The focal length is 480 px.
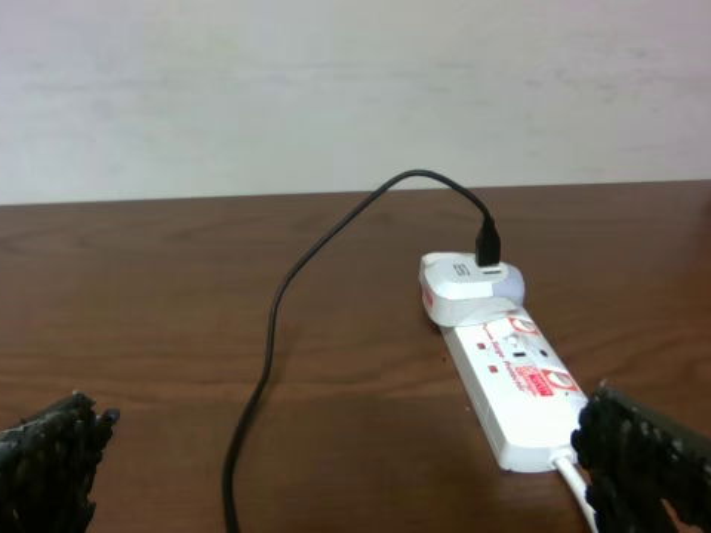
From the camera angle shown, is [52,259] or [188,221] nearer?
[52,259]

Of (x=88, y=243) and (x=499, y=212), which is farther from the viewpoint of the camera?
(x=499, y=212)

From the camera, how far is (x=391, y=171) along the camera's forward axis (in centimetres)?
61.8

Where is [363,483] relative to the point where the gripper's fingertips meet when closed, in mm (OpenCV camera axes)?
(10, 87, 175)

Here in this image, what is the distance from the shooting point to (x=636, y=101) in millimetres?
606

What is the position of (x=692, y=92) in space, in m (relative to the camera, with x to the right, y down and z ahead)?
(0.412, -0.214, 0.607)

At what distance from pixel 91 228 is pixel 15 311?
157mm

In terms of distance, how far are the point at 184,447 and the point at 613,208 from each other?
0.54 m

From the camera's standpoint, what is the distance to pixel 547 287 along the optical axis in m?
0.44

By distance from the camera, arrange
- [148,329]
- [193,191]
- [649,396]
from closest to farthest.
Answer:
[649,396] < [148,329] < [193,191]

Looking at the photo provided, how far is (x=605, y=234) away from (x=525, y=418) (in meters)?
0.32

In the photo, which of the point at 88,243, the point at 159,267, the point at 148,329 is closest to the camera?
the point at 148,329

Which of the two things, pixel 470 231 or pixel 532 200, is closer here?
pixel 470 231

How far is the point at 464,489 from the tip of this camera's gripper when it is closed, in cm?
20.5

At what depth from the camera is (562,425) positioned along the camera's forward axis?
274mm

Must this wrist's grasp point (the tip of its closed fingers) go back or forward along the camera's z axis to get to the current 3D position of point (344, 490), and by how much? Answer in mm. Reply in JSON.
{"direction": "forward", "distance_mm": 171}

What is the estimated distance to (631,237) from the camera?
516 millimetres

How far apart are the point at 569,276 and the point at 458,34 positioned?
295 mm

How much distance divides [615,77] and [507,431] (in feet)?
1.64

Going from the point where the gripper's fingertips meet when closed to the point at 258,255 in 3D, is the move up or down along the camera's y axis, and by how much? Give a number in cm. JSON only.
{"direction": "up", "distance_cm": 4.6}

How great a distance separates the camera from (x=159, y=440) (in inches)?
11.52

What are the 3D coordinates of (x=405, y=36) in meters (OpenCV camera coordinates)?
(0.055, -0.257, 0.537)

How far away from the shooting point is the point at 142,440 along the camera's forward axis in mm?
292

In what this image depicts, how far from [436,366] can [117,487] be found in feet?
0.71

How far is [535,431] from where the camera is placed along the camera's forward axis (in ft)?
0.90

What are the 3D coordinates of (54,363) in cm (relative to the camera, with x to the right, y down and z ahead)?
(-22.9, 7.4, 35.1)

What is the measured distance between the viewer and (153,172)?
1.898 feet
